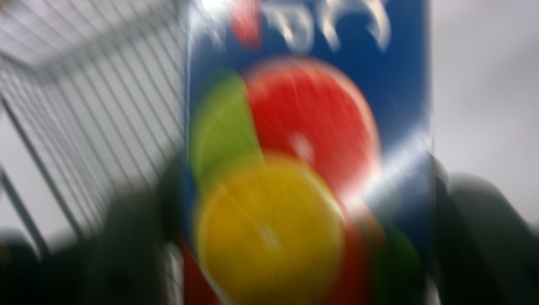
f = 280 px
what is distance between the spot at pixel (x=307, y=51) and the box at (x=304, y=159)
2.7 centimeters
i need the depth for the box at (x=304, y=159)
6.9 centimeters
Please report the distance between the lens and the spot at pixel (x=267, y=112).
7.0 centimeters
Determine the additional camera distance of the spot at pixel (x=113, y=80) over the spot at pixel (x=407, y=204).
19.9 centimeters
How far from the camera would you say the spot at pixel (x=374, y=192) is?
6.8 centimeters
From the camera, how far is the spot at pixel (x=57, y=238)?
24.2 centimeters
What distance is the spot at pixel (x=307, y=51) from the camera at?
6.9 centimeters
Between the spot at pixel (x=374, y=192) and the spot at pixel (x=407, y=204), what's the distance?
0.9 centimeters
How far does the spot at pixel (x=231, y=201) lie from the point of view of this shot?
6.8 centimeters
